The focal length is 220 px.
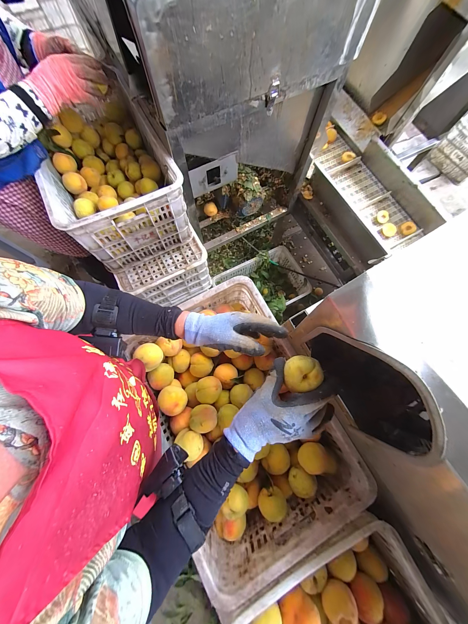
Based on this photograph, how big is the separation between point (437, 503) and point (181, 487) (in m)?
0.32

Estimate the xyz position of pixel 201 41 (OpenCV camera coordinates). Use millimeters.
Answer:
(-68, -558, 448)

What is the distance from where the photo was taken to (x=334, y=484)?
1.596 feet

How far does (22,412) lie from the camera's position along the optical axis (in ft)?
0.56

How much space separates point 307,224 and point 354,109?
2.204 feet

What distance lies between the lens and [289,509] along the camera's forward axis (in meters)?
0.49

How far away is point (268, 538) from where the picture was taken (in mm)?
451

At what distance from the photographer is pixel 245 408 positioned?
321 mm

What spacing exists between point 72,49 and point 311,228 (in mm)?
1185

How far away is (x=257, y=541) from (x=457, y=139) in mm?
2620

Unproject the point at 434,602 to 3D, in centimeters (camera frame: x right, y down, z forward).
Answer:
(35.4, 51.2, 38.2)

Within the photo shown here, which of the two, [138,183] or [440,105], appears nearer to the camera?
[138,183]

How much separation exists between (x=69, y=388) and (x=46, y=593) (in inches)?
5.27

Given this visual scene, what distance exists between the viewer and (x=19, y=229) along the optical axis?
2.277 ft

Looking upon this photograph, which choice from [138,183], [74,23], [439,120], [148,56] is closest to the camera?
[148,56]

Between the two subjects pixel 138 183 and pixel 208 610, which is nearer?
pixel 138 183

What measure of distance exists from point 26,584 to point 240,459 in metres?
0.22

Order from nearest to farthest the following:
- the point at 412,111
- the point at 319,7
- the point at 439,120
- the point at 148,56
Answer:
the point at 148,56 < the point at 319,7 < the point at 412,111 < the point at 439,120

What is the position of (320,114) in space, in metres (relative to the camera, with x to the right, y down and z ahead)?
(0.329, -0.748, 0.820)

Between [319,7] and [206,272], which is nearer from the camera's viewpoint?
[319,7]

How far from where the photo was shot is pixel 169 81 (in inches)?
18.58

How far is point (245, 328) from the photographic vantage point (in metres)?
0.36

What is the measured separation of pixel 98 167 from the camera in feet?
2.55
